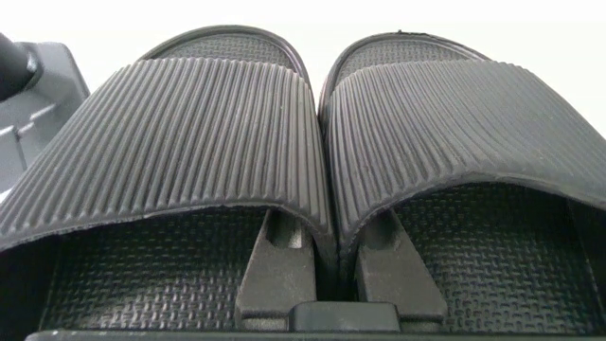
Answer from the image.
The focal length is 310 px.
Question: distance from camera to the surface at (572,92), in cm? No need to be exact. Digits only.
Answer: 30

Question: how far between the surface at (540,55) and the surface at (583,40)
I need it in cm. No need to be exact. Digits only.
Answer: 5

Question: At what distance from the camera does the surface at (344,34) appear, in cm? No need to be exact. Digits only.
Answer: 38

Question: Now find how far the surface at (495,51) is from the surface at (344,34). I need it in cm. No need to be exact. Digits only.
Answer: 17

Question: what is distance of the surface at (495,51) to the camera
I need it in cm. No need to be exact. Digits only.
Answer: 34

Question: Estimate how far from the lens the surface at (583,40) is. I need it in cm. No need to be exact. Digits only.
Answer: 33

Question: please estimate depth for the surface at (540,55)
I need it in cm. No need to be exact. Digits only.
Answer: 33

